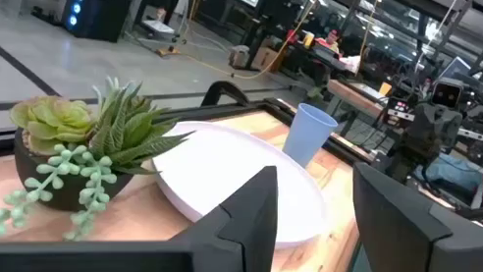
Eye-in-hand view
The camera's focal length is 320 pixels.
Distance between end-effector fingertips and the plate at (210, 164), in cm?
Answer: 38.3
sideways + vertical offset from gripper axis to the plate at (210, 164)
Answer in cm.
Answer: 12.1 left, then 16.3 down
